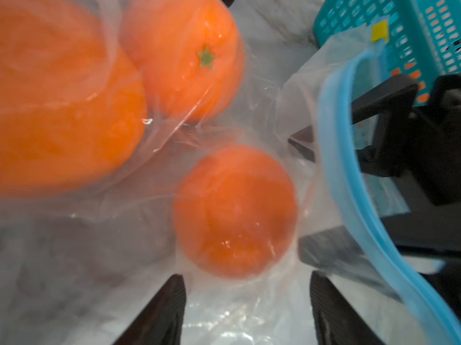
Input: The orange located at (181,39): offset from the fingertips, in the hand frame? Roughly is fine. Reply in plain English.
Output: Estimate: 1 in left, 4 in up and 2 in forward.
